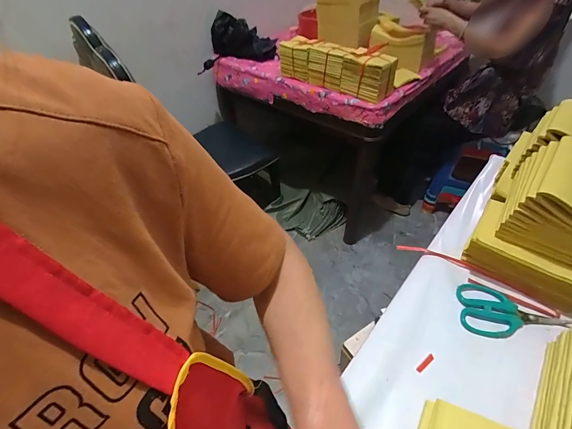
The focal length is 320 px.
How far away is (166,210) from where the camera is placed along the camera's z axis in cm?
19.3

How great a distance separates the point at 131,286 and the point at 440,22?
5.562ft

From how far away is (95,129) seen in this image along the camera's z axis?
15.7cm

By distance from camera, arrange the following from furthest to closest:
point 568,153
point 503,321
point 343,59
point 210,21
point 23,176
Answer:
point 210,21 → point 343,59 → point 568,153 → point 503,321 → point 23,176

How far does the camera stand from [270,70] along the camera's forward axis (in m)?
1.56

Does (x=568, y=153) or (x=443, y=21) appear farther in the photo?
(x=443, y=21)

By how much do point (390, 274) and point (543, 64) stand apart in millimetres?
1029

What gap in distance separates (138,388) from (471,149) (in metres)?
1.86

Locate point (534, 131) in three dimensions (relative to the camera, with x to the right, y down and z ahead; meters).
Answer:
(0.547, -0.181, 0.693)

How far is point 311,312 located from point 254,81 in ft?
4.93

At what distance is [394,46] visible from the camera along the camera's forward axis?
148.2 cm

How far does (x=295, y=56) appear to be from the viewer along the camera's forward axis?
1387 millimetres

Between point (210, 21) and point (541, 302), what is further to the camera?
point (210, 21)

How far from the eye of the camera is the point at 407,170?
2.05 m

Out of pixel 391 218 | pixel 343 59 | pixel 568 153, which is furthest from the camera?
pixel 391 218

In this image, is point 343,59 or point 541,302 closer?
point 541,302

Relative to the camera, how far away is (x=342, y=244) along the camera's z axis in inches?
71.25

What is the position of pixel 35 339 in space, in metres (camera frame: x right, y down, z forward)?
(-0.107, 0.053, 0.134)

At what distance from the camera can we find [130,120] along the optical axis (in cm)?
17.0

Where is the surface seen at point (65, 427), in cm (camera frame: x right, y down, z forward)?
(-9.8, 9.5, 14.0)

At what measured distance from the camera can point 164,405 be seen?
171 mm

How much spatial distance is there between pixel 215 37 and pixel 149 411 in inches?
71.90

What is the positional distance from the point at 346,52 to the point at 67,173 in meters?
1.28
